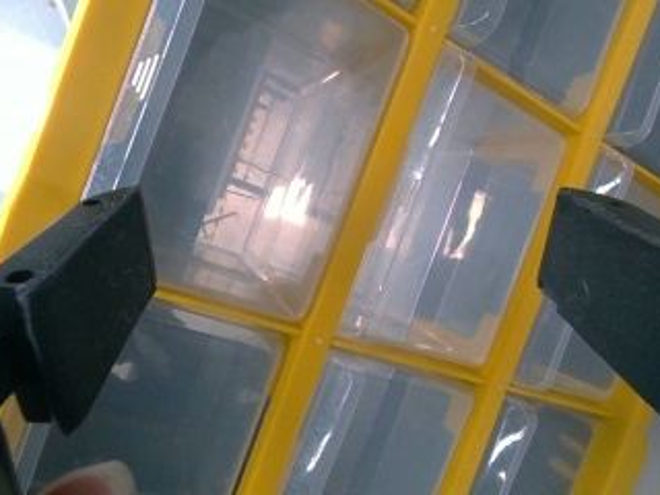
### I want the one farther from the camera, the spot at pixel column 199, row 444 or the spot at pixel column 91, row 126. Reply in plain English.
Of the pair the spot at pixel column 199, row 444 and the spot at pixel column 91, row 126, the one farther out is the spot at pixel column 199, row 444.

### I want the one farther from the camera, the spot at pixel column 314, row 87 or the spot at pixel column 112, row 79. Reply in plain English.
Of the pair the spot at pixel column 314, row 87 and the spot at pixel column 112, row 79, the one farther out is the spot at pixel column 314, row 87.

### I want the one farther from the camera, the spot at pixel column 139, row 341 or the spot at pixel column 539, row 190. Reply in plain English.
Of the pair the spot at pixel column 139, row 341 and the spot at pixel column 539, row 190, the one farther out is the spot at pixel column 539, row 190.

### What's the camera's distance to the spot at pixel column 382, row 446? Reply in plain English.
In camera coordinates, the spot at pixel column 382, row 446 has a depth of 0.190 m.

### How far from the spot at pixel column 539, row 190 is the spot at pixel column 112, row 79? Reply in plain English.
In the real scene, the spot at pixel column 112, row 79 and the spot at pixel column 539, row 190 are separated by 0.176 m, point to point.

